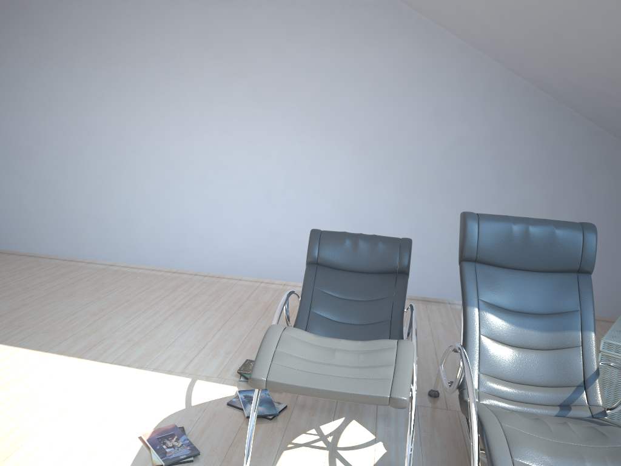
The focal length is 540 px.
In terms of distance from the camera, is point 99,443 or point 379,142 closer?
point 99,443

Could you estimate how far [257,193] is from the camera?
5.68 meters

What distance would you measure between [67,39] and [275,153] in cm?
254

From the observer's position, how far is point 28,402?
10.2 feet

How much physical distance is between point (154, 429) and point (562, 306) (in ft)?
7.60

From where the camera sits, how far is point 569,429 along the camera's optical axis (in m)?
2.25

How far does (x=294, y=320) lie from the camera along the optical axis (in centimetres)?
476

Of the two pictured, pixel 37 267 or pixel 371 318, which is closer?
pixel 371 318

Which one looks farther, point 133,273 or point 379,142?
point 133,273

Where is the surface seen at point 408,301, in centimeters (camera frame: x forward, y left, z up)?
(556, -101, -71)

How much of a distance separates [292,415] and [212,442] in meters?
0.52

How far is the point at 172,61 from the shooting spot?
557 centimetres

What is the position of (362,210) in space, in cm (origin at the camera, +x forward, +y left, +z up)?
(555, -54, 23)

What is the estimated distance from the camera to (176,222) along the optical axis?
19.3ft

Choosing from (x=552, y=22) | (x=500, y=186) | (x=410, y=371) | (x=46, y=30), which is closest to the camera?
(x=410, y=371)

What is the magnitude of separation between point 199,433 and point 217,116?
3.56 metres

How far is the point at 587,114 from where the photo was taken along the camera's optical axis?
491cm

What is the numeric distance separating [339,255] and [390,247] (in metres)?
0.36

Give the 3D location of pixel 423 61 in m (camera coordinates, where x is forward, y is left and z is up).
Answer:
(5.21, -1.10, 1.66)

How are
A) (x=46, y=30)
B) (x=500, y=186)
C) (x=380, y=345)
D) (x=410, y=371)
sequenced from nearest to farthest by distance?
(x=410, y=371)
(x=380, y=345)
(x=500, y=186)
(x=46, y=30)

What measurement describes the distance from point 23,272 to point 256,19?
11.6ft

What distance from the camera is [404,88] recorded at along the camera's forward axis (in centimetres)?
528

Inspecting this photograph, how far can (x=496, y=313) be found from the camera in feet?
9.60
